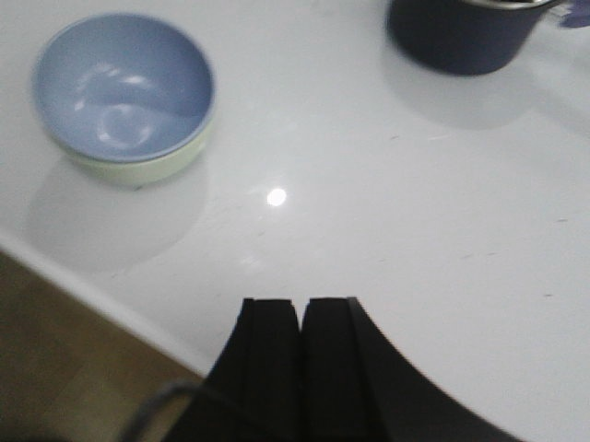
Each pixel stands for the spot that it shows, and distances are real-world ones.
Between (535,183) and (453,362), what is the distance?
0.686 ft

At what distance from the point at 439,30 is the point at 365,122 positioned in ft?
0.410

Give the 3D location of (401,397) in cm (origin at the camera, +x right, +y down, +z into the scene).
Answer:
(1.8, 3.1, 7.7)

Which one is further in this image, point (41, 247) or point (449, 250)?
point (449, 250)

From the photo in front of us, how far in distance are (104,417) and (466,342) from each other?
0.975 m

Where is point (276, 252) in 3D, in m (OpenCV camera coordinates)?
(-0.013, 0.035, 0.375)

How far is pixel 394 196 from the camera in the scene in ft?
1.376

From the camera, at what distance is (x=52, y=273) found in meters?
0.348

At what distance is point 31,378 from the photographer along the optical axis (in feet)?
3.548

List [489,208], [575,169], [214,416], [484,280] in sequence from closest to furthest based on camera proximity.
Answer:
[214,416], [484,280], [489,208], [575,169]

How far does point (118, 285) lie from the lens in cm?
34.6

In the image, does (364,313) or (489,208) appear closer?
(364,313)

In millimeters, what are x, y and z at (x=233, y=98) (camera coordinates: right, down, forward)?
(-59, -113, 462)

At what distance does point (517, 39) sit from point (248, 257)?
37.3 centimetres

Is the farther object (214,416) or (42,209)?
(42,209)

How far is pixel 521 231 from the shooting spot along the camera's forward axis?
413mm

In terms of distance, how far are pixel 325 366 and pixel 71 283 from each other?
12.19 inches

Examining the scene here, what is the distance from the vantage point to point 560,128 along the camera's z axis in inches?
19.37

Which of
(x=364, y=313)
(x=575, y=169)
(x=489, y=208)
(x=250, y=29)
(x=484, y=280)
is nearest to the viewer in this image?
(x=364, y=313)

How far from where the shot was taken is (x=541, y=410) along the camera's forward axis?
0.332m

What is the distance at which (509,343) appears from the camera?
1.167 feet

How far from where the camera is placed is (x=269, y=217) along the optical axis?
39.2 centimetres

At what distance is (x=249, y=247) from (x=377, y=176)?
5.64 inches
